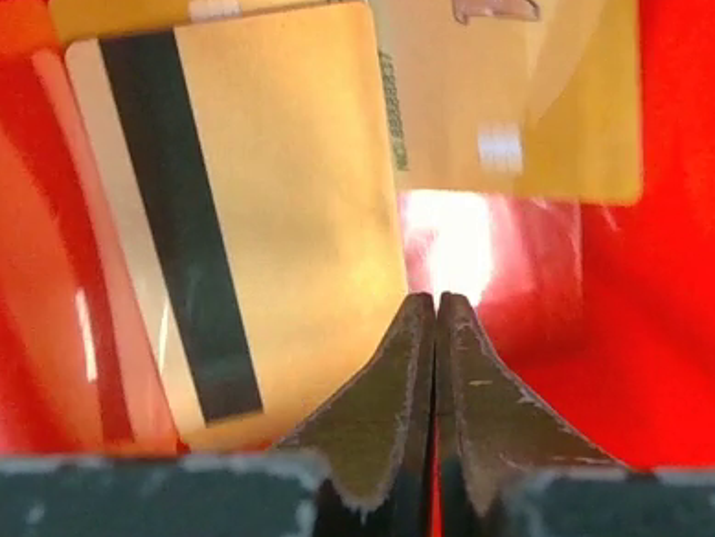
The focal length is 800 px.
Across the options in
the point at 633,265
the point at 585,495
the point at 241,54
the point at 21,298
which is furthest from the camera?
the point at 633,265

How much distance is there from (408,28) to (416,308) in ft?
0.160

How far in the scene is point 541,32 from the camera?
127mm

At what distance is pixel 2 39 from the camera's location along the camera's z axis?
115 millimetres

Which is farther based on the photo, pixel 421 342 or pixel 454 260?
pixel 454 260

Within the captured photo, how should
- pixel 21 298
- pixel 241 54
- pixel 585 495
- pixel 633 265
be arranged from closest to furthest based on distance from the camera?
pixel 585 495 → pixel 21 298 → pixel 241 54 → pixel 633 265

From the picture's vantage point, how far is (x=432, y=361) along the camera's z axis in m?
0.110

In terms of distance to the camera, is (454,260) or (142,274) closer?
(142,274)

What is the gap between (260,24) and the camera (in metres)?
0.135

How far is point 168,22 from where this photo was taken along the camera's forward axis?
0.445 ft

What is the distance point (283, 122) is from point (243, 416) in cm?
5.9

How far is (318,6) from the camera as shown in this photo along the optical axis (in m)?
0.135

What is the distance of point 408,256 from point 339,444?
3.69 inches

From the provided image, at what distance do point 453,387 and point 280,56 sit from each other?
0.227ft

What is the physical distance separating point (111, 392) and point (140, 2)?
65mm

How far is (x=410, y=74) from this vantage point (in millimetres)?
140

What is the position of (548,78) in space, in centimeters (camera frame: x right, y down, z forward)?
(3.2, -3.2, 13.0)

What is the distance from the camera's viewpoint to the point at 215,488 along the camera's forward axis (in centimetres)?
3.5

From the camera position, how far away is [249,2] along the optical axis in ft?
0.445

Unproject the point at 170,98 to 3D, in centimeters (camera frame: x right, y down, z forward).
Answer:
(-3.2, -2.9, 13.8)

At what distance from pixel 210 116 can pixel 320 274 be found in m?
0.036

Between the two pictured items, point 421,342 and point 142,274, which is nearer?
point 421,342

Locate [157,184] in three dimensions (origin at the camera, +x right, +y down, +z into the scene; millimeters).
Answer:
(-35, -15, 143)
